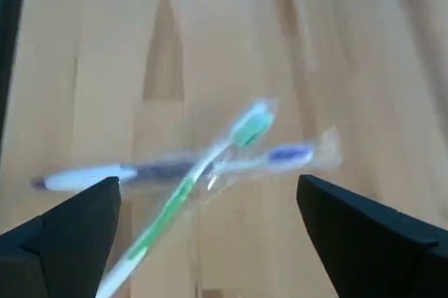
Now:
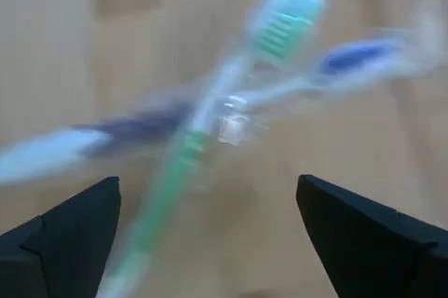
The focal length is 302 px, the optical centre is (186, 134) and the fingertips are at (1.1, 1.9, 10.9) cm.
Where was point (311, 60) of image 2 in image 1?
[265, 150]
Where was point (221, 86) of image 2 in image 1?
[212, 157]
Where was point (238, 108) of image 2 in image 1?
[220, 171]
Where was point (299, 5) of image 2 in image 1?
[260, 120]
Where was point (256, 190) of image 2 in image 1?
[223, 222]
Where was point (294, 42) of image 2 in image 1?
[255, 139]
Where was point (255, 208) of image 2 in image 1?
[221, 234]
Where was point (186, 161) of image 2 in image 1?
[182, 198]
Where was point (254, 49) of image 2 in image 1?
[233, 140]
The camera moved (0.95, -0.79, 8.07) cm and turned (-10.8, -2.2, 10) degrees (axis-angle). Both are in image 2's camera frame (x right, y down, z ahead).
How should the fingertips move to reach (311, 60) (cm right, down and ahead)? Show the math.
In image 1: (265, 150)
Lens distortion: small
Corrected for the turn = (265, 150) rotated by (10.8, 2.2, -10) degrees = (275, 78)
Shift in x = 275 − 311 = -36 px
Pixels from centre = 275 − 186 = 89 px
Depth = (focal length × move right − pixels from centre × move ahead) / shift = (302 × 0.95 − 89 × 8.07) / (-36) = (286.9 − 718.23) / (-36) = -431.33 / (-36) = 12.0 cm
Right of the camera = (x − centre x) × depth / focal length = (311 − 186) × 12.0 / 302 = 5.0 cm
Down from the camera = (y − centre y) × depth / focal length = (60 − 134) × 12.0 / 302 = -2.9 cm
From the fingertips = (right, down, depth) − fingertips = (5.0, -2.9, 12.0) − (1.1, 1.9, 10.9) = (3.9, -4.8, 1.1) cm
Between the fingers? no
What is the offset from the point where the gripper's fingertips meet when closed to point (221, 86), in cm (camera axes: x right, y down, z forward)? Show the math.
In image 1: (212, 157)
Lens distortion: small
Corrected for the turn = (212, 157) rotated by (10.8, 2.2, -10) degrees = (222, 94)
Shift in y = 94 − 86 = 8 px, too small to triangulate
Estimated depth ≈ 11.5 cm
Right of the camera = (x − centre x) × depth / focal length = (221 − 186) × 11.5 / 302 = 1.3 cm
Down from the camera = (y − centre y) × depth / focal length = (86 − 134) × 11.5 / 302 = -1.8 cm
From the fingertips = (right, down, depth) − fingertips = (1.3, -1.8, 11.5) − (1.1, 1.9, 10.9) = (0.2, -3.7, 0.6) cm
Between the fingers? no
